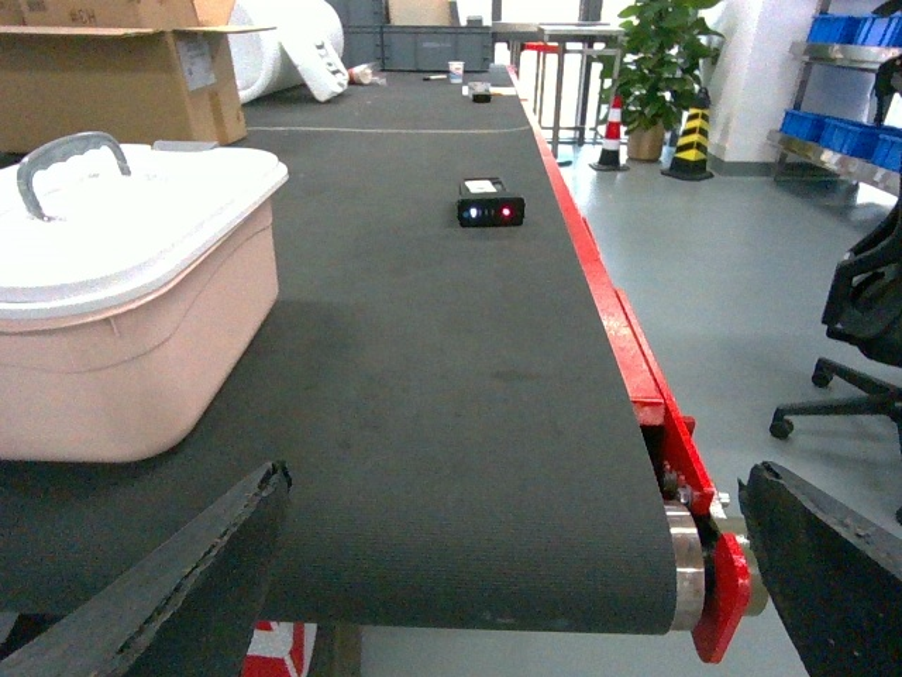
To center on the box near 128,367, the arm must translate left.
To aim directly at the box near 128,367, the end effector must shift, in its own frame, down.
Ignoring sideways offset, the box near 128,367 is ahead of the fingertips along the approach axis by 21.7 centimetres.
